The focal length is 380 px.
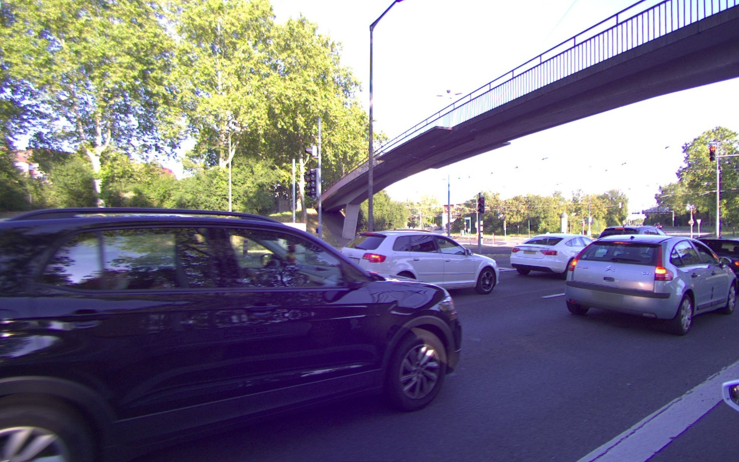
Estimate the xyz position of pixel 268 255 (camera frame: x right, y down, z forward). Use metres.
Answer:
(-1.03, 0.24, 3.89)

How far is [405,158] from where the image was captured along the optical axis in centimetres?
2747

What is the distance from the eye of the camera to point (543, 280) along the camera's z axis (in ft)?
36.7

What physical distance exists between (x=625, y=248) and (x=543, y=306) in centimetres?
208

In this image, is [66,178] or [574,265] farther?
[66,178]

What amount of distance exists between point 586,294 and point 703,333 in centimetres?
175

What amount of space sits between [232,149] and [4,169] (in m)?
18.3

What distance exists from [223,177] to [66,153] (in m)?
14.2

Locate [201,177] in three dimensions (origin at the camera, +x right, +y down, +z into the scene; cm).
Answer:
(-1640, -506, 3726)

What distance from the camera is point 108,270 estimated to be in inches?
89.8

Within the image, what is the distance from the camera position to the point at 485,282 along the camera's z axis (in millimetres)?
9041

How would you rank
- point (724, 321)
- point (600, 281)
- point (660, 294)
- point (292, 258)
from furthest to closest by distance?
1. point (724, 321)
2. point (600, 281)
3. point (660, 294)
4. point (292, 258)

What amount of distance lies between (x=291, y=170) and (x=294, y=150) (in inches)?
102

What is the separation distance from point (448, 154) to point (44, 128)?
115 ft

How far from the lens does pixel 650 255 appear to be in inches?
232

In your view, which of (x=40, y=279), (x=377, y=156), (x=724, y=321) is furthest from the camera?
(x=377, y=156)

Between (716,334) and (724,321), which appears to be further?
(724,321)

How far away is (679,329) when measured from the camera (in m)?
5.61

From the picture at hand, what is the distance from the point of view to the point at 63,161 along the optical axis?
35795 millimetres

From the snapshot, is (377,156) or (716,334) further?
(377,156)

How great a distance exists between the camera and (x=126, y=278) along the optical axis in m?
2.33

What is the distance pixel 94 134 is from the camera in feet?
127

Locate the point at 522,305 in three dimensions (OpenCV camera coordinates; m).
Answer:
(3.15, 1.46, 7.78)
